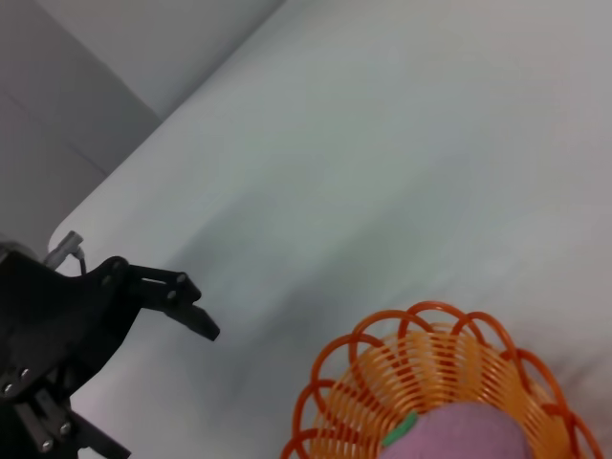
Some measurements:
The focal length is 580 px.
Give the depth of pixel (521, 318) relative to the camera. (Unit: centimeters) 29.5 cm
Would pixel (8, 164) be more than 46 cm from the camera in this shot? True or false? True
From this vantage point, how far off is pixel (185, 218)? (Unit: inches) 22.4 in
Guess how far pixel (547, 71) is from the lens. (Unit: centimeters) 39.1 cm
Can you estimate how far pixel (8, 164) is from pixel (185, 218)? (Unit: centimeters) 61.5 cm
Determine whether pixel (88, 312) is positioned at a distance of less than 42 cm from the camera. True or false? True
